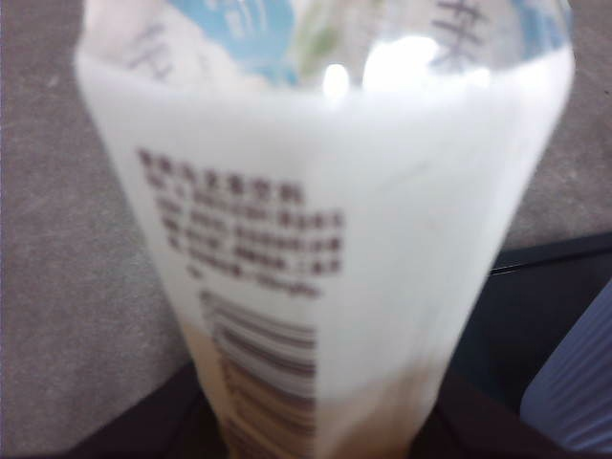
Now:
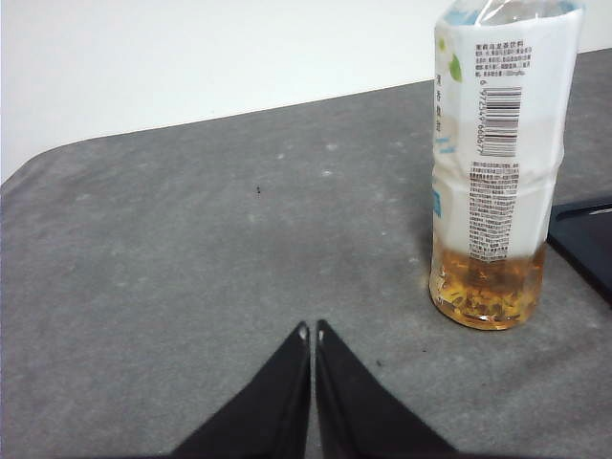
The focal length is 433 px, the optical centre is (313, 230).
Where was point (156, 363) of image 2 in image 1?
out of view
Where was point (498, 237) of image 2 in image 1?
out of view
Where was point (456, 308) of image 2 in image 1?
out of view
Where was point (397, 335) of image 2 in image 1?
out of view
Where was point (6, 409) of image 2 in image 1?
out of view
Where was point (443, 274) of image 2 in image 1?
out of view
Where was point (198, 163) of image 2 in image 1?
out of view
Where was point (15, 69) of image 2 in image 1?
out of view
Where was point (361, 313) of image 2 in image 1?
out of view
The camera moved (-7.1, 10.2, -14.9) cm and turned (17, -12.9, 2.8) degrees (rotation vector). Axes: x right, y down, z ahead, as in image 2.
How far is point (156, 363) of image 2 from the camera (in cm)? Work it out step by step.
In image 1: out of view, so can't triangulate
Depth by eye ≈ 27.8 cm
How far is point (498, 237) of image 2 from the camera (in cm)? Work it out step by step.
In image 1: out of view, so can't triangulate
Depth by eye ≈ 22.6 cm
